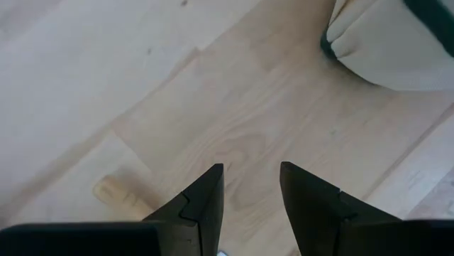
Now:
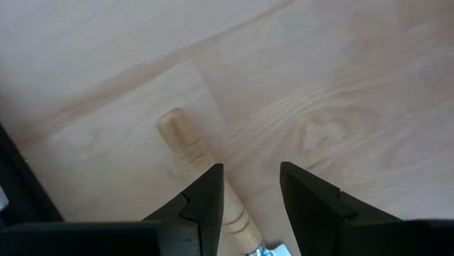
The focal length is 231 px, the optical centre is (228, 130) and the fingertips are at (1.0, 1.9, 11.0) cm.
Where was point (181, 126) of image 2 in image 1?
[111, 189]
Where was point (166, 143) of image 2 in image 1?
[105, 204]
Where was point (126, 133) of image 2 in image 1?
[71, 204]
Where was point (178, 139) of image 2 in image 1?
[112, 198]
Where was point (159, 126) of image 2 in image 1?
[95, 193]
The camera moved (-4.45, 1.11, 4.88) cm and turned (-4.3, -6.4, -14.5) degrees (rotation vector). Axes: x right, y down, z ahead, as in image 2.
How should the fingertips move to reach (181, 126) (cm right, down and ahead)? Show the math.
In image 1: (111, 189)
Lens distortion: too large to triangulate
Depth ~ 13.6 cm
Right of the camera = (x - centre x) * depth / focal length = (181 - 228) * 13.6 / 231 = -2.8 cm
Down from the camera = (y - centre y) * depth / focal length = (126 - 130) * 13.6 / 231 = -0.2 cm
From the fingertips = (right, down, depth) - fingertips = (-2.8, -0.2, 13.6) - (1.0, 1.9, 11.0) = (-3.8, -2.1, 2.6) cm
Between the fingers? no
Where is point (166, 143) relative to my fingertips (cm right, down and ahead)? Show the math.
In image 1: (105, 204)
Lens distortion: small
With the camera's turn undone = (105, 204) rotated by (4.3, 6.4, 14.5) degrees = (127, 155)
Disparity in x = 127 - 166 = -39 px
Pixels from centre = 127 - 228 = -101 px
Depth = (focal length * move right - pixels from centre * move ahead) / disparity = (231 * (-4.45) - (-101) * 4.88) / (-39) = (-1027.95 - (-492.88)) / (-39) = -535.07 / (-39) = 13.7 cm
Right of the camera = (x - centre x) * depth / focal length = (166 - 228) * 13.7 / 231 = -3.7 cm
Down from the camera = (y - centre y) * depth / focal length = (143 - 130) * 13.7 / 231 = 0.8 cm
From the fingertips = (right, down, depth) - fingertips = (-3.7, 0.8, 13.7) - (1.0, 1.9, 11.0) = (-4.7, -1.1, 2.7) cm
Between the fingers? no
